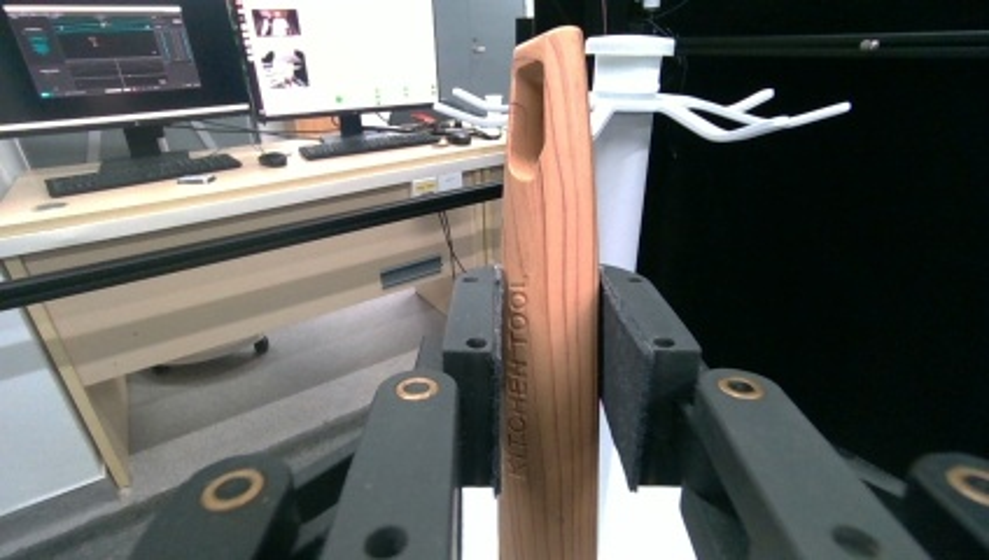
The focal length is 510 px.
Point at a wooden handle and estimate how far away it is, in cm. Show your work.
Pixel: (546, 500)
Edges: (504, 293), (597, 294)
Apparent span = √((597 - 504)² + (294 - 293)²) = 93 px
Real span ≈ 1.7 cm
Distance from the camera = focal length · real span / apparent span = 510 · 1.7 / 93 = 9.3 cm
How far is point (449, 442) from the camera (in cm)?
6.0
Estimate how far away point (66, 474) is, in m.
1.222
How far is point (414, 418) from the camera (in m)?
0.064
